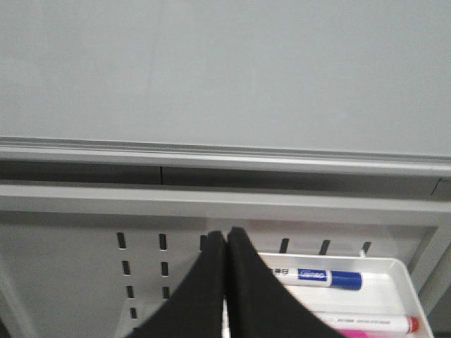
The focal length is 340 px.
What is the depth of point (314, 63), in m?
0.248
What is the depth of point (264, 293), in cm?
7.6
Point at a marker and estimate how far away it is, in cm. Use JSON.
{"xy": [290, 276], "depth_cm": 33.2}
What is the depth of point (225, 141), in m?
0.278
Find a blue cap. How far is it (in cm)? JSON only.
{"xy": [343, 279], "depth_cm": 34.6}
